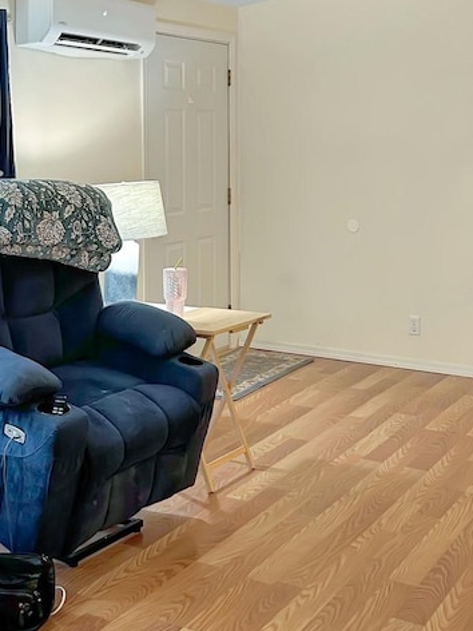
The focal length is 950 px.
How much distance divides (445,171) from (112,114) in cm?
191

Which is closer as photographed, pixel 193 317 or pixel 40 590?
pixel 40 590

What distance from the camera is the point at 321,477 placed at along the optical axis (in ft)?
12.7

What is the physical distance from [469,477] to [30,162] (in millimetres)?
2487

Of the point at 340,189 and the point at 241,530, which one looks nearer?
the point at 241,530

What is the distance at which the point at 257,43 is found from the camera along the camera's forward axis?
6.05 m

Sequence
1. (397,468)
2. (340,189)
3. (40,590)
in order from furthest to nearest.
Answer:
(340,189), (397,468), (40,590)

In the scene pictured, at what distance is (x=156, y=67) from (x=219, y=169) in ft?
2.91

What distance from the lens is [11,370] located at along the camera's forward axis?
289 cm

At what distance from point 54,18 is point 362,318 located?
2635mm

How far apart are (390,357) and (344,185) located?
3.61 ft

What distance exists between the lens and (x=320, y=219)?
5.98 meters

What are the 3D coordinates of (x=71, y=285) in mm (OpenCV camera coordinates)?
(-639, -115, 3695)

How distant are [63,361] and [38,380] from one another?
795mm

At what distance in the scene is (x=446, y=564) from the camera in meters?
3.06

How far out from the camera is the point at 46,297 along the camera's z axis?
360cm

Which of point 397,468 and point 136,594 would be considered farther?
point 397,468

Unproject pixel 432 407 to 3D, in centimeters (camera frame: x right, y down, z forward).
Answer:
(102, 48, 490)

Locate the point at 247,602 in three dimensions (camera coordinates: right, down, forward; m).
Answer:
(0.03, 0.86, 2.82)

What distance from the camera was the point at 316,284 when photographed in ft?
19.8

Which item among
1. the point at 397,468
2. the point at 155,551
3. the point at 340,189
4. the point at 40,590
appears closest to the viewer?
the point at 40,590

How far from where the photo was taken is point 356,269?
5.87 m

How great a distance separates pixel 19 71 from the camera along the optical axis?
175 inches
